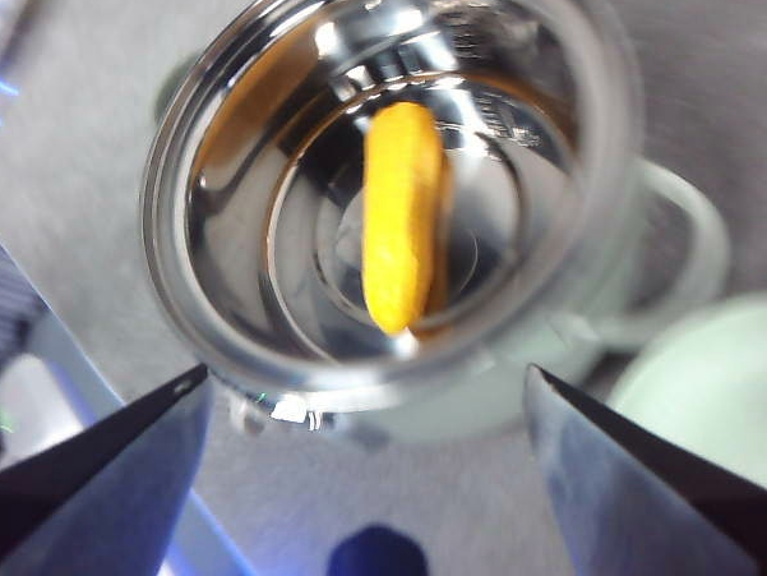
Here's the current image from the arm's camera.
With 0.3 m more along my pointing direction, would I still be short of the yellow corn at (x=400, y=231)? No.
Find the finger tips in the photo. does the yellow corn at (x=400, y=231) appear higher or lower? Higher.
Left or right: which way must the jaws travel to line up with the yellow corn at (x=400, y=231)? Right.
